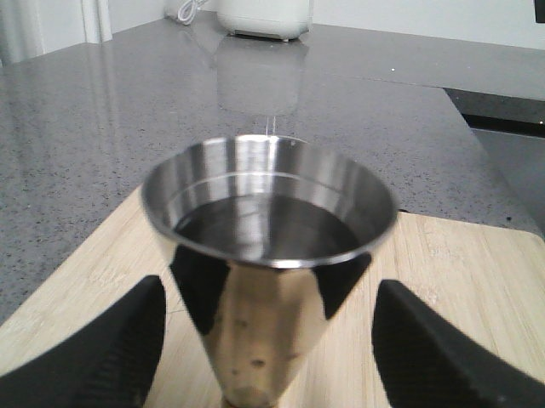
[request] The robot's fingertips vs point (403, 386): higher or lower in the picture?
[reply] higher
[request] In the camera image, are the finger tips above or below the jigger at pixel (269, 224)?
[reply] below
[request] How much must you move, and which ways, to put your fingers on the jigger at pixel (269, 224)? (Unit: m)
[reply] 0.000m to the left, 0.016m up, 0.018m forward
